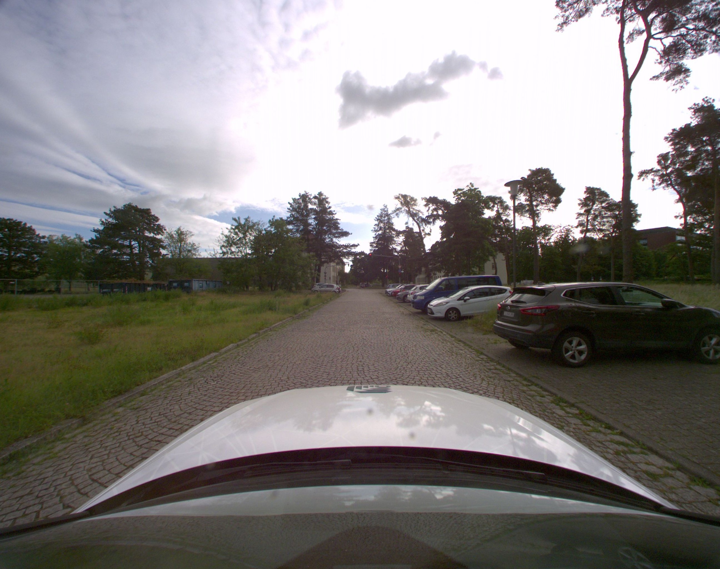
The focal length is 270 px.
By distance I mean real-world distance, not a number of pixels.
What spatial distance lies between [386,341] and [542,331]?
11.4ft

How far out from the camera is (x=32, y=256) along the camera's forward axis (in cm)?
6037

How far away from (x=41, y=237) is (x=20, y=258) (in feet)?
29.1

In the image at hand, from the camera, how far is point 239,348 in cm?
678

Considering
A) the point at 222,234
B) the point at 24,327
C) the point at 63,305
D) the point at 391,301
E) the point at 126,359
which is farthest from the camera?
the point at 222,234

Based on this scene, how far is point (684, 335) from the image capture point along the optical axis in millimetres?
5129

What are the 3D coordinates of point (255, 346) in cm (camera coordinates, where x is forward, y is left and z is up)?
(698, 284, -163)

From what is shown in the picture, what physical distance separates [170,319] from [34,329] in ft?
12.0

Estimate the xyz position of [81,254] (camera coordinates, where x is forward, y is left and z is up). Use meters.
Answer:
(58.77, 61.85, 6.23)

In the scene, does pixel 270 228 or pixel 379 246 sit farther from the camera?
pixel 379 246

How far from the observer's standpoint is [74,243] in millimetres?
58032

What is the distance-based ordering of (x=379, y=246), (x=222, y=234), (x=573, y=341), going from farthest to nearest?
(x=379, y=246)
(x=222, y=234)
(x=573, y=341)

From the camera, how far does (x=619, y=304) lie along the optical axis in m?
5.17

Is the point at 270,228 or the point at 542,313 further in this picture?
the point at 270,228

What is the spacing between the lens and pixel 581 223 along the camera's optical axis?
198 ft

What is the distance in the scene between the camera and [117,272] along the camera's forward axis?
189 ft

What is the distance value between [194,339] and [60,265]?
80265 millimetres

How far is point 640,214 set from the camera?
1989 inches

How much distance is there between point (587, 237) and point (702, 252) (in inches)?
1753

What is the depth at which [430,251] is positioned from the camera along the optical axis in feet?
125

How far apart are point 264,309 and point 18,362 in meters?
7.71

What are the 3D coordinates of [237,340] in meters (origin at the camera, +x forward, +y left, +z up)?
(7.24, 3.43, -1.53)

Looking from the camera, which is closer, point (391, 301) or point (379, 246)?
point (391, 301)
